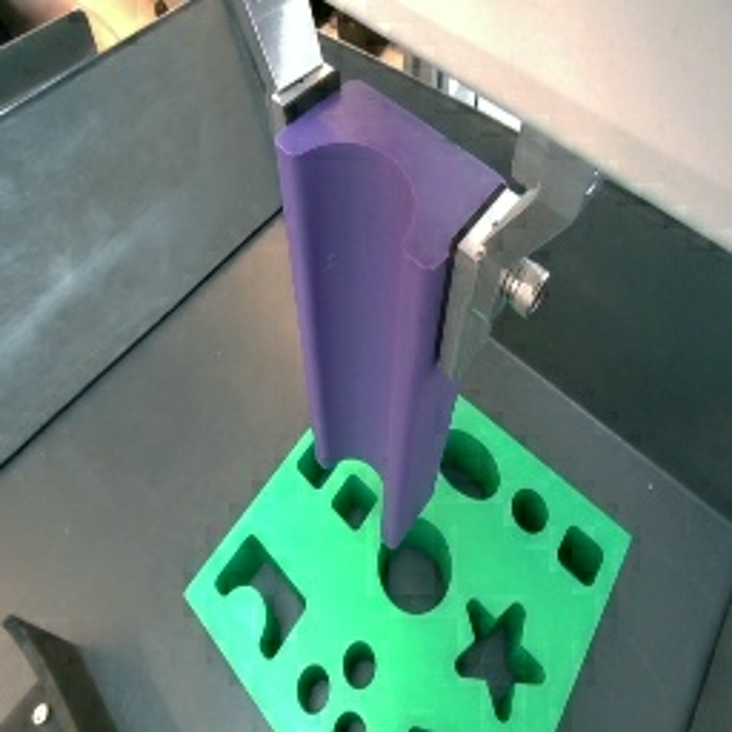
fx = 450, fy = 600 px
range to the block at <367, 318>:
16.0 centimeters
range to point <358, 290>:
15.3 centimeters
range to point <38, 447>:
44.2 centimeters
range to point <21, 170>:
44.6 centimeters
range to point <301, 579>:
32.0 centimeters
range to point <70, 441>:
44.3 centimeters
